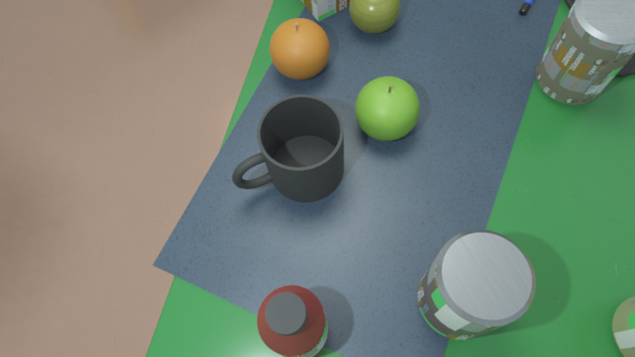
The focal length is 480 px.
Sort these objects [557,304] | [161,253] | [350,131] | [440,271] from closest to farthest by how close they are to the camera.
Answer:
[440,271] → [557,304] → [161,253] → [350,131]

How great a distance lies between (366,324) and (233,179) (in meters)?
0.188

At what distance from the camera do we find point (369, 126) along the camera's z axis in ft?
1.622

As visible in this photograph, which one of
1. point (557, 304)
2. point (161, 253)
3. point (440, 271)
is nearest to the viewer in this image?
point (440, 271)

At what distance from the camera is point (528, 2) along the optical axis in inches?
23.11

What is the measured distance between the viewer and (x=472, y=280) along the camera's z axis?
1.169 ft

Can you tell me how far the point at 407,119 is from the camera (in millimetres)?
486

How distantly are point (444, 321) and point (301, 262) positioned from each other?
0.152 metres

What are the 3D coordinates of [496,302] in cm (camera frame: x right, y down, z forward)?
(13.1, 9.1, 34.9)

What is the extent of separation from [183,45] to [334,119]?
1.128 metres

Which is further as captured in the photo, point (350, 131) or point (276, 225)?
point (350, 131)

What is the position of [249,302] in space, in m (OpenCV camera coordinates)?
(-0.067, 0.122, 0.468)

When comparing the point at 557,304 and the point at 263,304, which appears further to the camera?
the point at 557,304

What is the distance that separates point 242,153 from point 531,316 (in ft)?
1.110

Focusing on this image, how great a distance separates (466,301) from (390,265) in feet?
0.427

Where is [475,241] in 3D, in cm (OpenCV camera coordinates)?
(12.3, 4.9, 36.8)

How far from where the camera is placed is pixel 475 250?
1.198 ft

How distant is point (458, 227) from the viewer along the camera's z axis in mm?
487

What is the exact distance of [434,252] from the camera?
47.8 centimetres

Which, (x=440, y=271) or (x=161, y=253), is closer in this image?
(x=440, y=271)

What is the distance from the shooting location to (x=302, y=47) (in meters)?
0.518

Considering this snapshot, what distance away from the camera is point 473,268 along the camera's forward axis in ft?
1.180

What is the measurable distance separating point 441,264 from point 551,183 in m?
0.215
